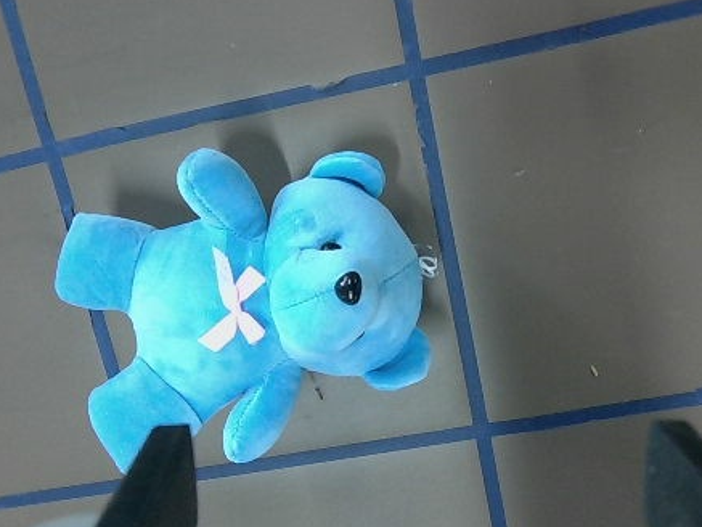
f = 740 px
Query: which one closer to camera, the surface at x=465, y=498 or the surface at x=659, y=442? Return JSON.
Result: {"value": "surface at x=659, y=442"}
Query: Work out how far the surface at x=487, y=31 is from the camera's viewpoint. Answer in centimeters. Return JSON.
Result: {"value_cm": 43.8}
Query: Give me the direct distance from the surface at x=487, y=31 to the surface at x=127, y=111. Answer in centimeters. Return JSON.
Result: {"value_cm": 22.8}
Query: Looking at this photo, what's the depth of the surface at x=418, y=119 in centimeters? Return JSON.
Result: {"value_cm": 45.1}
